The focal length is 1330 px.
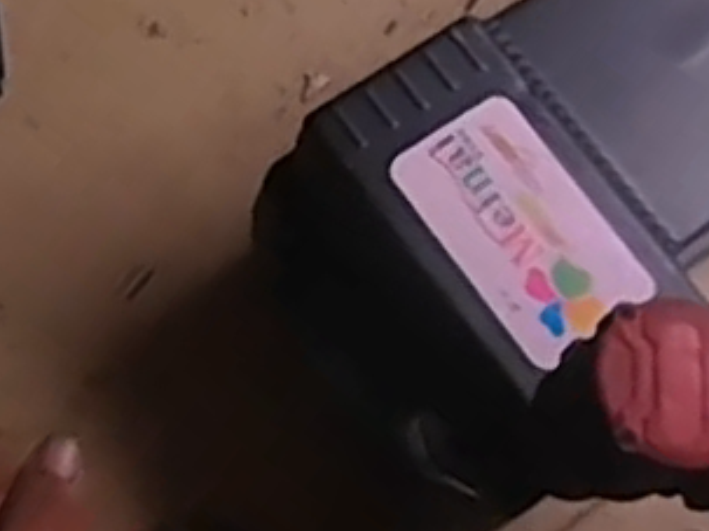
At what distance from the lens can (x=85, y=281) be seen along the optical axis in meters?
0.780

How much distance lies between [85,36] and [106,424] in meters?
0.240

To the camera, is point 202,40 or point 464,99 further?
point 202,40

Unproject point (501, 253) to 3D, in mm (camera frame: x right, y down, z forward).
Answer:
(68, -6, 619)

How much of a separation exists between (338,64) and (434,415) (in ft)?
0.951

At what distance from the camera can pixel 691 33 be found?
0.705 m

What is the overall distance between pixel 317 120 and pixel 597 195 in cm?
13.9

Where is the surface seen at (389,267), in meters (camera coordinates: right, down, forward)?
(0.016, 0.001, 0.618)

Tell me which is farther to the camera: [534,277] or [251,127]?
[251,127]

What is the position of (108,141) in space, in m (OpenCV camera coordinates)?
(-0.149, -0.075, 0.796)

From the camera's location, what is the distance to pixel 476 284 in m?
0.616

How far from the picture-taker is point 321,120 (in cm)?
62.8

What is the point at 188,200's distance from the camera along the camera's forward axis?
0.792m

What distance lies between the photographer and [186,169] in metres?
0.795

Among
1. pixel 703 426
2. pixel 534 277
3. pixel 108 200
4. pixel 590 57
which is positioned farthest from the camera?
pixel 108 200

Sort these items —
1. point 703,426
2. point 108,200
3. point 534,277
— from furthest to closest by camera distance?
point 108,200
point 534,277
point 703,426

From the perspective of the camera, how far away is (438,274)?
2.018ft

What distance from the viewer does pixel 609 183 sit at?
64.9 centimetres

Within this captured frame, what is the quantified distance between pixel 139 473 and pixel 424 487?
203mm

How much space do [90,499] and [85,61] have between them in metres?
0.266

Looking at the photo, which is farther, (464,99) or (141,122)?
(141,122)

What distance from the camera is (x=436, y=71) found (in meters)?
0.649

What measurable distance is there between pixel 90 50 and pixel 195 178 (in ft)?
0.349
